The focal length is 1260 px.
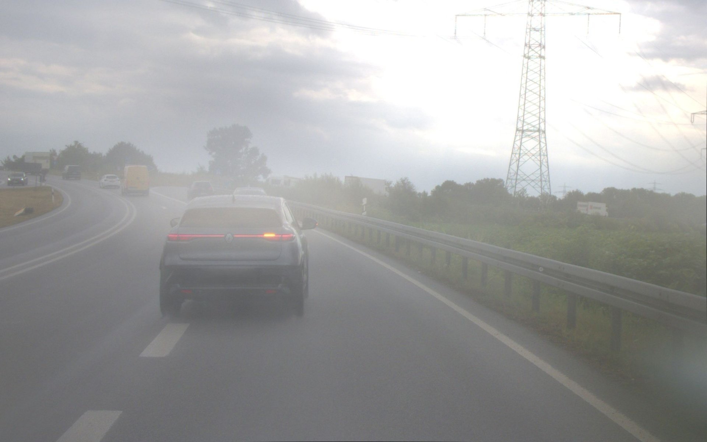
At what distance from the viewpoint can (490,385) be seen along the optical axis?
1017 centimetres

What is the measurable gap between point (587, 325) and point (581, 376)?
4732mm

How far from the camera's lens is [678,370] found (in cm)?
1174

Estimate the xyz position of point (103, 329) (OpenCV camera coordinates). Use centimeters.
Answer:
(-274, 124, 1394)

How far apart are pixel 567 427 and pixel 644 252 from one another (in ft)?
49.7

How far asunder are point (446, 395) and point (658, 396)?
5.58 feet

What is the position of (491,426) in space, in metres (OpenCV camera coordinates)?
(0.93, 1.39, 8.42)

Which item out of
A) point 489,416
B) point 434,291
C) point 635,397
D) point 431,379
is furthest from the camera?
point 434,291

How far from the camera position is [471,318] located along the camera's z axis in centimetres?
1585

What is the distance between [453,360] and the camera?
39.1 ft

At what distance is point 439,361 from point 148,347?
3773 millimetres

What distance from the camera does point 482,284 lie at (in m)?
21.8

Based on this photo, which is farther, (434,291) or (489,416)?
(434,291)

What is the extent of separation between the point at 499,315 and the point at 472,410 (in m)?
7.02

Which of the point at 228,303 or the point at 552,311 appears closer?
the point at 228,303

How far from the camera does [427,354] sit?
12457 mm

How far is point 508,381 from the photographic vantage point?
1056cm

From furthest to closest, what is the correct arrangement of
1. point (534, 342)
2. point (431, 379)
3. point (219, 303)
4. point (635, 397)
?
point (219, 303), point (534, 342), point (431, 379), point (635, 397)

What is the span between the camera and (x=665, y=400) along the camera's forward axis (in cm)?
968

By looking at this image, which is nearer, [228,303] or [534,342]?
[534,342]

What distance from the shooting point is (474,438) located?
8.06 m

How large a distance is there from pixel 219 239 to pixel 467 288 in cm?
714

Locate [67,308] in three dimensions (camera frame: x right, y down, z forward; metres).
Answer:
(-3.83, 1.24, 17.09)
